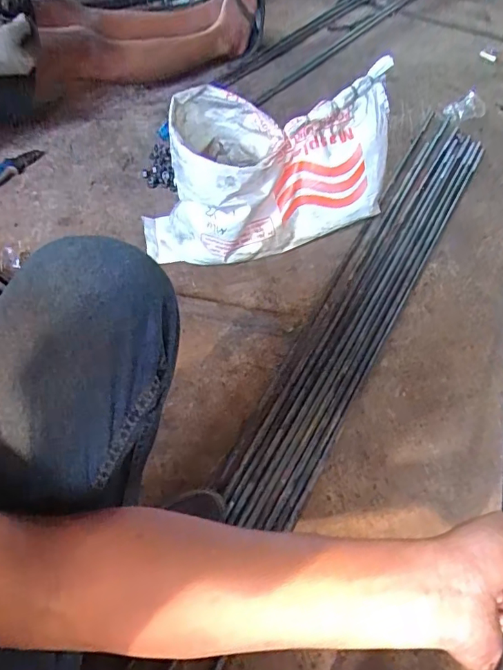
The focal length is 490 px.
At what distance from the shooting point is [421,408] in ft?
2.598

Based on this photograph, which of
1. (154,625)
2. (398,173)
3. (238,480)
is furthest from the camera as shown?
(398,173)

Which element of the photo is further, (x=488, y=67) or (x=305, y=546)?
(x=488, y=67)

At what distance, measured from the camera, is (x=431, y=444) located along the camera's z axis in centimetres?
75.7

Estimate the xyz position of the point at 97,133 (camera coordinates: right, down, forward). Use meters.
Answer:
(-0.383, -0.501, 1.207)

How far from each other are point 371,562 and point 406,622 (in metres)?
0.035

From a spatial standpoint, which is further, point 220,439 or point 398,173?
point 398,173

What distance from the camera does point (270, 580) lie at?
0.296 metres

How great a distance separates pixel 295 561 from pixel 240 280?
0.682m

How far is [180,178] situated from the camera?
0.836 meters

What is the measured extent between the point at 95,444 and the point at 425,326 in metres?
0.689

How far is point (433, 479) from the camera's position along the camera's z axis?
0.722 m

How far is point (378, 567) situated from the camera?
0.952 ft

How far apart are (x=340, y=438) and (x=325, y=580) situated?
0.472m

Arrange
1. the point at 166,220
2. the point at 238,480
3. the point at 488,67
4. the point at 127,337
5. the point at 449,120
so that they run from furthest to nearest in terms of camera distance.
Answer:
the point at 488,67 → the point at 449,120 → the point at 166,220 → the point at 238,480 → the point at 127,337

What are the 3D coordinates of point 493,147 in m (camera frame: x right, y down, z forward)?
(0.572, -0.444, 1.153)

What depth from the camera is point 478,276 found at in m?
0.941

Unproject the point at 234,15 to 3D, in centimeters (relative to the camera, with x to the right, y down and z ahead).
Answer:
(-4.6, -85.1, 129.7)

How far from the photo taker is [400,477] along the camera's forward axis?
72.9cm

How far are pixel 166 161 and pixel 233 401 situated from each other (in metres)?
0.598

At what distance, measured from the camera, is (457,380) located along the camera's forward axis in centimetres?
81.3

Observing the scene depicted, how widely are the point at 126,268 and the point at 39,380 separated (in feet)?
0.307

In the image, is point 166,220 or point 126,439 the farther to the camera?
point 166,220
